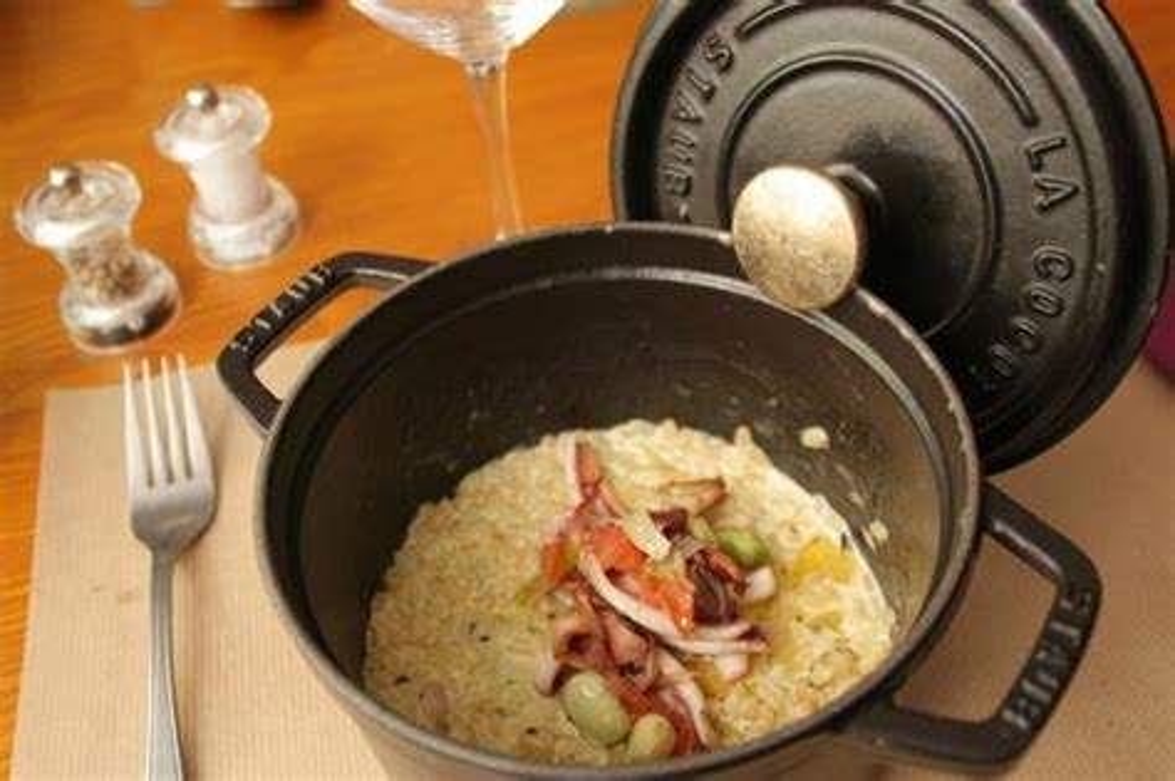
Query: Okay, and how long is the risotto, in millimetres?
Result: 145 millimeters
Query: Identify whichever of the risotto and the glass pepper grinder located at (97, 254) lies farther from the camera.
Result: The glass pepper grinder
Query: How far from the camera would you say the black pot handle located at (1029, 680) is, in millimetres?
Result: 444 millimeters
